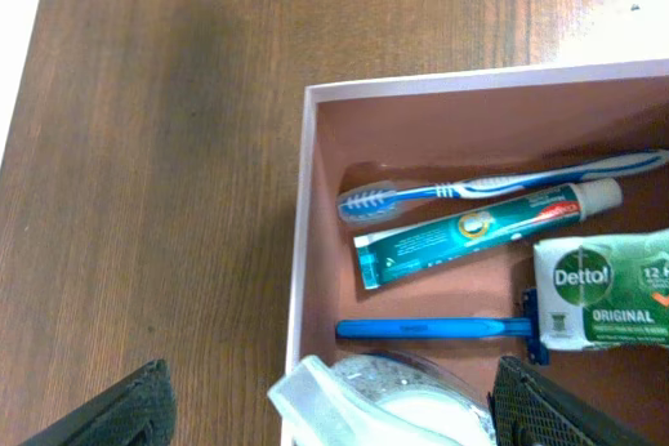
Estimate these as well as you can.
Is the green packet at column 649, row 288 located on the left relative to the gripper in this image?
No
Is the toothbrush at column 368, row 204 located on the left relative to the gripper in this image?
No
Is the container at column 442, row 128 located on the left relative to the gripper in this image?
No
Is the teal toothpaste tube at column 402, row 250 located on the left relative to the gripper in this image?
No
